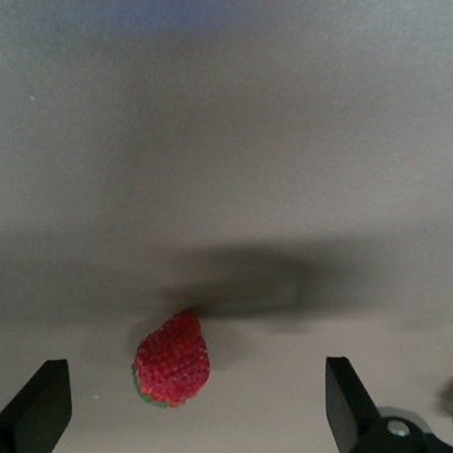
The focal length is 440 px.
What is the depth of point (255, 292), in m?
0.17
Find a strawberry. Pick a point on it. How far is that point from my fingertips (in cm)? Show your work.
Where the fingertips would meet: at (198, 366), depth: about 16.4 cm
Strawberry: at (170, 368), depth: about 17.1 cm
Ahead = object depth - fingertip depth = 17.1 - 16.4 = 0.7 cm
Right of the fingertips: about -1.1 cm
Down from the fingertips: about 0.3 cm
Straight-line distance = sqrt(ahead^2 + right^2 + down^2) = sqrt(0.7^2 + (-1.1)^2 + 0.3^2) = 1.3 cm
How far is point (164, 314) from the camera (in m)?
0.18
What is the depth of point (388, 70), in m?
0.13
